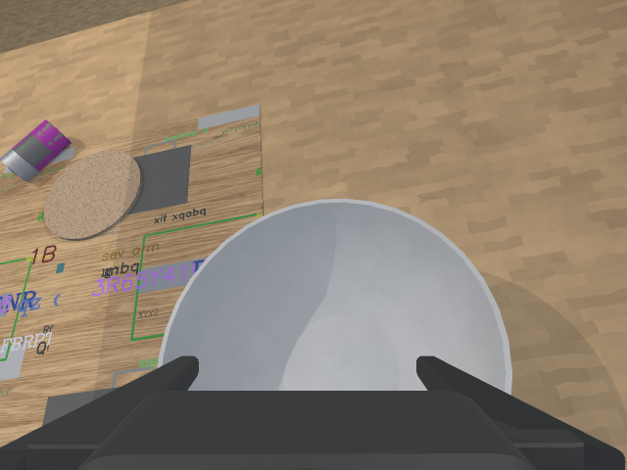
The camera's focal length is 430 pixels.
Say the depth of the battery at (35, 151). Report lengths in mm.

445 millimetres

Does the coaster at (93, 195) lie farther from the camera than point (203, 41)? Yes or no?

No

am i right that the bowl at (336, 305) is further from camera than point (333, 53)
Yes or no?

No

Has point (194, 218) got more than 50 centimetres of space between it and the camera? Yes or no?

No

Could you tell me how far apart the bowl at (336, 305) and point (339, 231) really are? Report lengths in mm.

57 millimetres

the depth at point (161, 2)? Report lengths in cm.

197.1 centimetres

